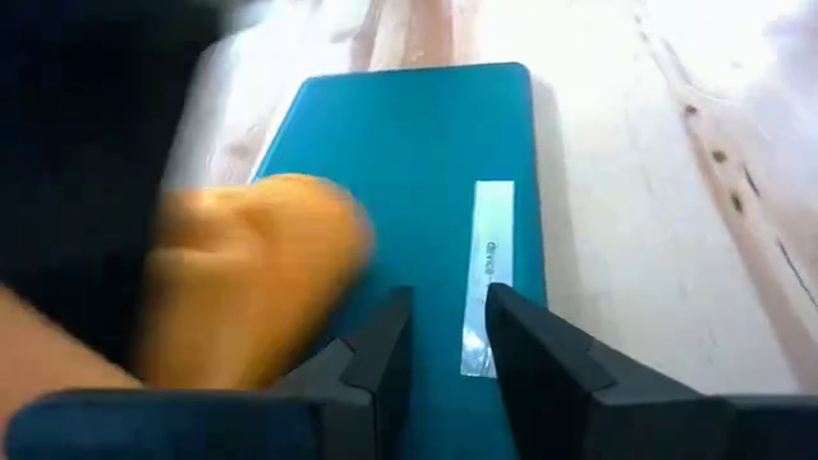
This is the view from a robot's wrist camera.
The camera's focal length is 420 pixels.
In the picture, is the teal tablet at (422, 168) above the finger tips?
yes
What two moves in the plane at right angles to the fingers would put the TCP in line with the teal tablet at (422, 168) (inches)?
left: 0.3 / up: 1.1
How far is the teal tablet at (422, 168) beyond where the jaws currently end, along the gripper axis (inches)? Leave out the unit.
2.0
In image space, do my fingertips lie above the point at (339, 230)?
no
